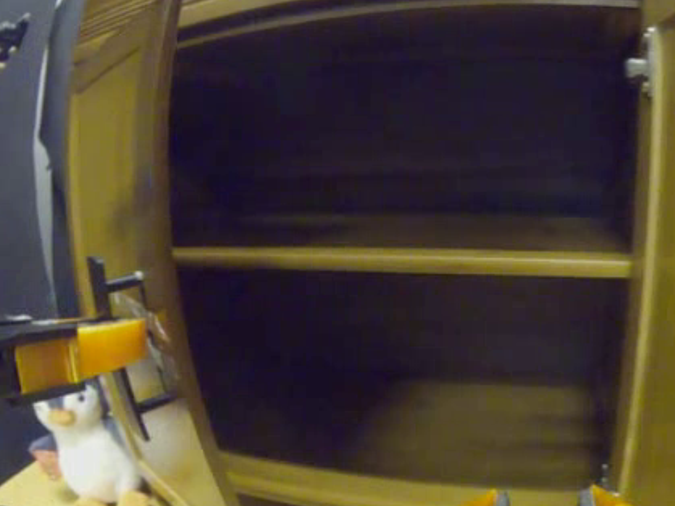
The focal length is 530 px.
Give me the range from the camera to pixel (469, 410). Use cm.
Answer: Roughly 53.5 centimetres.
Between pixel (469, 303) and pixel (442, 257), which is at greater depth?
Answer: The more distant is pixel (469, 303).
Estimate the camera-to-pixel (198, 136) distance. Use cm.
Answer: The depth is 60.5 centimetres.
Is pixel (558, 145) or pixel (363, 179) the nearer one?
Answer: Pixel (558, 145).
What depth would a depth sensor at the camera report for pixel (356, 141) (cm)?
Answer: Approximately 59.3 centimetres.
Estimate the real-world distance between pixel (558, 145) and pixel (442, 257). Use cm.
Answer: About 29.3 centimetres, straight-line.
